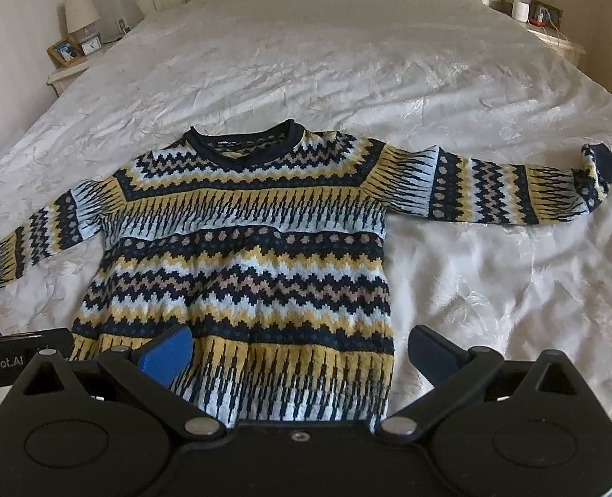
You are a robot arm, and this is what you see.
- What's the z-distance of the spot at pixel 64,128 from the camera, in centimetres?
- ~62.9 cm
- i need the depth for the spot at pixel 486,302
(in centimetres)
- ~30.7 cm
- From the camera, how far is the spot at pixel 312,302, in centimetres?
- ~31.6 cm
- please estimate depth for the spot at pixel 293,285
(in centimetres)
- ~33.3 cm
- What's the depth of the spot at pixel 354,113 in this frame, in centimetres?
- ~51.9 cm
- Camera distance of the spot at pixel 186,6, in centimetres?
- ~116.9 cm
